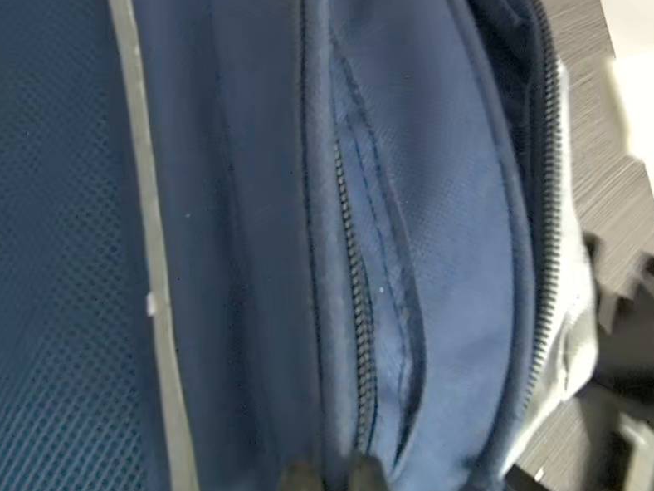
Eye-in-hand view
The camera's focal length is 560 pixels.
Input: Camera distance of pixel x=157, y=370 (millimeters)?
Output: It's about 117 millimeters away.
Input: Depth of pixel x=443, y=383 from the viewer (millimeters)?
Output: 120 millimeters, roughly.
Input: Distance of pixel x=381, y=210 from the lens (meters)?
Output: The camera is 0.114 meters from pixel x=381, y=210.
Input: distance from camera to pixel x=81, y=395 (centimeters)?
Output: Estimated at 11.6 centimeters.
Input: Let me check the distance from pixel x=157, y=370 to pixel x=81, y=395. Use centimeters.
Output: About 1.6 centimeters, straight-line.
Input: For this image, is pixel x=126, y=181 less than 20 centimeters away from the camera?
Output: yes
